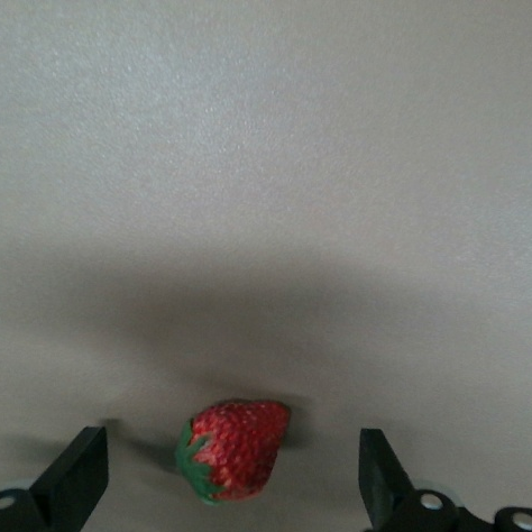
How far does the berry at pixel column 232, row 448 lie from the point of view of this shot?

about 14 cm

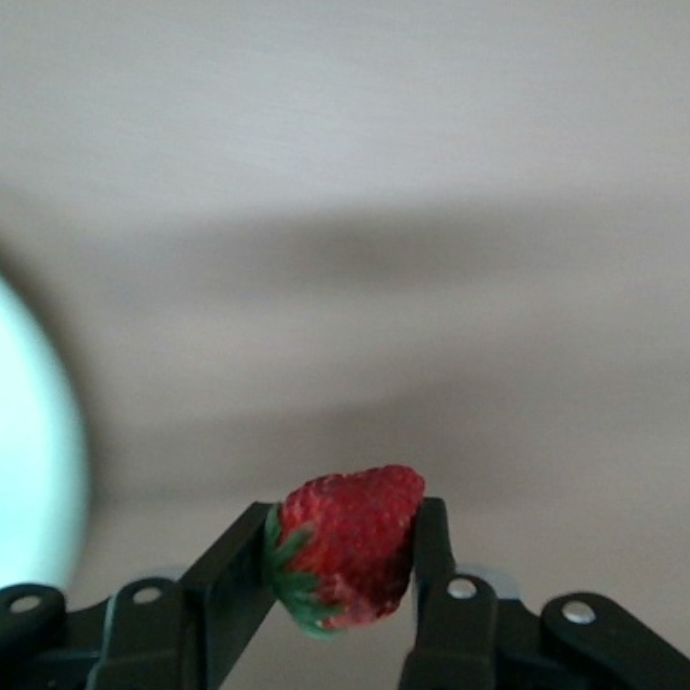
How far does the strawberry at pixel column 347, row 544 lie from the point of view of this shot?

about 13 cm

